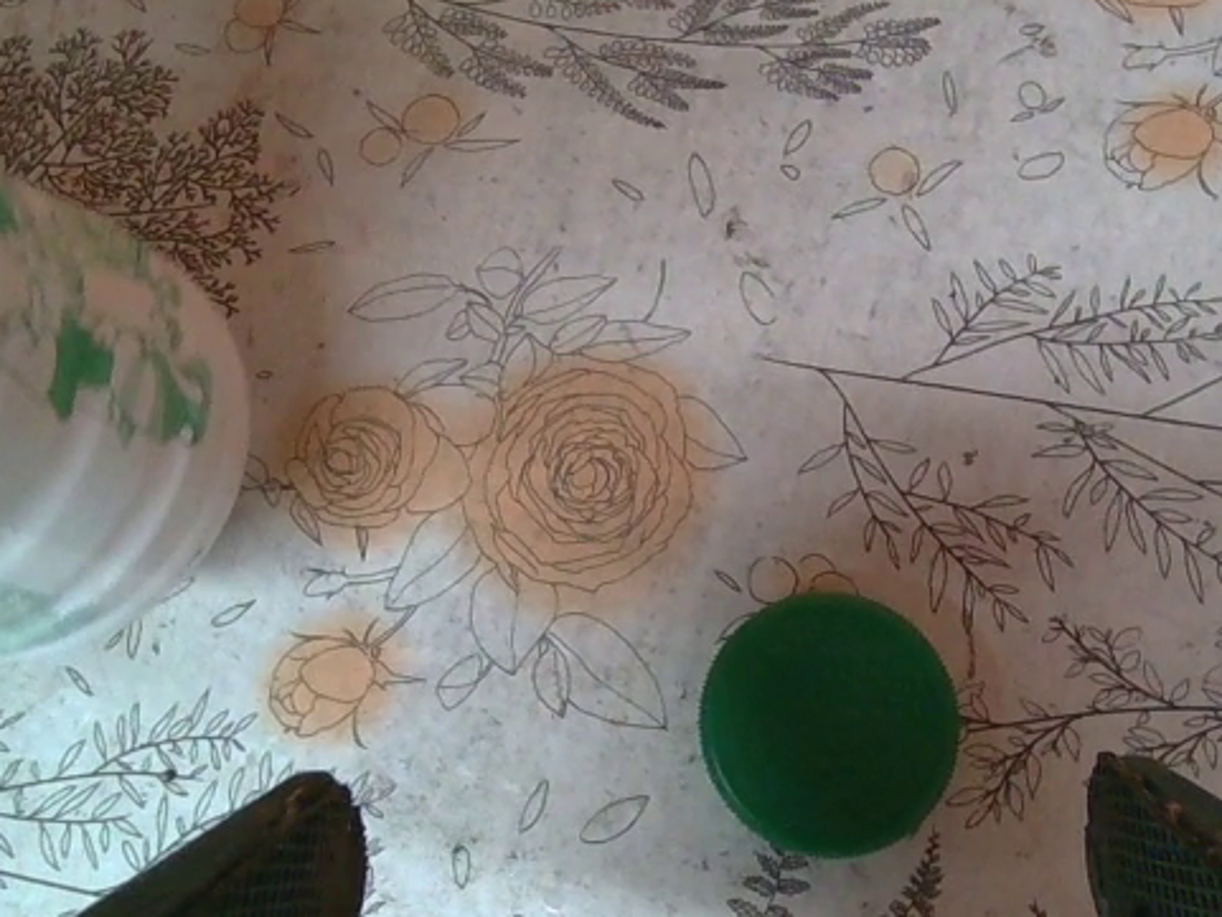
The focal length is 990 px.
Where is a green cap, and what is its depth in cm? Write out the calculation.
Position in the image: (832, 704)
Edge pixels: (829, 595), (829, 854)
Size in pixels = 854 - 595 = 259 px
True size ~ 3.8 cm
Depth = focal length * true size / size in pixels = 990 * 3.8 / 259 = 14.5 cm
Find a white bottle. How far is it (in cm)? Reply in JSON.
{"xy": [64, 374], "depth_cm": 11.5}
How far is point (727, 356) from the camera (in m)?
0.173
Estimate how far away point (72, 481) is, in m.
0.119
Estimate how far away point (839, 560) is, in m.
0.163
